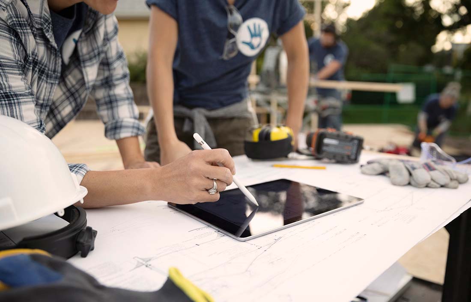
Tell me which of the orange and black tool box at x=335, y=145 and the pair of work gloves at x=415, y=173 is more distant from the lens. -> The orange and black tool box is deeper.
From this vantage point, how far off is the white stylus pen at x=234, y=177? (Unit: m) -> Close to 0.923 metres.
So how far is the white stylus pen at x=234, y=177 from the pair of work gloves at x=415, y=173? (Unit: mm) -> Straight line: 399 millimetres.
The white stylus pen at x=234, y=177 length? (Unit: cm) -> It measures roughly 16.3 centimetres.
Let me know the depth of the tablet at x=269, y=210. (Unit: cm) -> About 93.6 centimetres from the camera.
